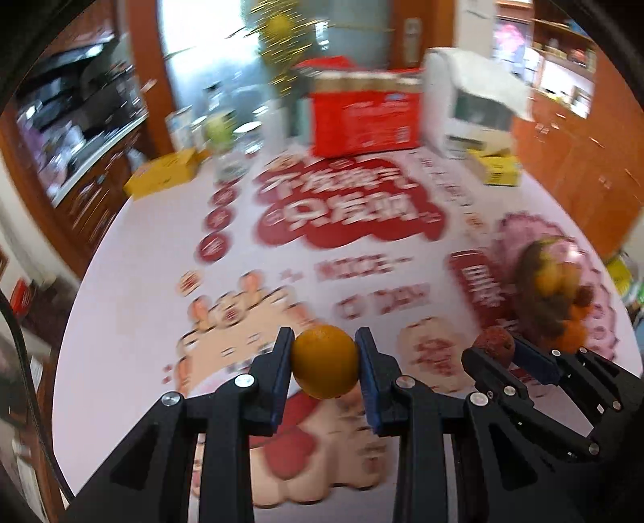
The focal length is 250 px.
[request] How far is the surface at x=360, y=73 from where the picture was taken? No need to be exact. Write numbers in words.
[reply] fifteen inches
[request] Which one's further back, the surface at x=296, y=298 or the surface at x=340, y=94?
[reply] the surface at x=340, y=94
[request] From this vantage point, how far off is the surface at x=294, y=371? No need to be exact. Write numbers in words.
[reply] four inches
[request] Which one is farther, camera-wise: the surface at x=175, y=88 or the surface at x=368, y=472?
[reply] the surface at x=175, y=88
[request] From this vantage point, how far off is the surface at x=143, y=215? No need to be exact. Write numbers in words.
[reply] sixteen inches
